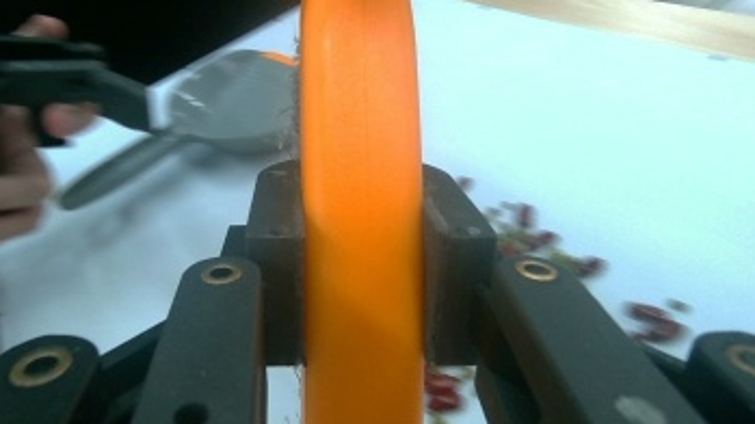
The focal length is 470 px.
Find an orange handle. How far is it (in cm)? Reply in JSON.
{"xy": [358, 65], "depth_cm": 7.6}
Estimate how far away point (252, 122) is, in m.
0.411
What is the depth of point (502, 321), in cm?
6.9
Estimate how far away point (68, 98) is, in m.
0.233
